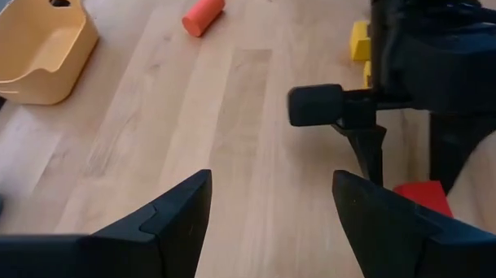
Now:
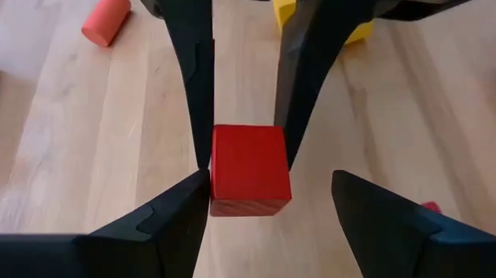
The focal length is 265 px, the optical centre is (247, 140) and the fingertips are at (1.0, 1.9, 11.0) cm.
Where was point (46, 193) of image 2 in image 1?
[130, 146]
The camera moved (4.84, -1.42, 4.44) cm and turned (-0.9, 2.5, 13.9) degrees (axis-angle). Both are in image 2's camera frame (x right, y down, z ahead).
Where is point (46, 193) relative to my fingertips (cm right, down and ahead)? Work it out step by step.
Match in image 1: (130, 146)
Lens distortion: small
With the camera's turn undone = (130, 146) rotated by (0.9, -2.5, -13.9) degrees = (121, 172)
Parallax in x = 121 - 46 = 75 px
Pixels from centre = 121 - 247 = -126 px
Depth = (focal length * move right - pixels from centre * move ahead) / parallax = (265 * 4.84 - (-126) * 4.44) / 75 = (1282.6 - (-559.44)) / 75 = 1842.04 / 75 = 24.6 cm
Right of the camera ≈ -18.9 cm
Down from the camera ≈ 5.0 cm
From the fingertips = (right, down, depth) - fingertips = (-18.9, 5.0, 24.6) - (1.0, 1.9, 11.0) = (-19.9, 3.1, 13.6) cm
Is that point where the fingertips would close? no
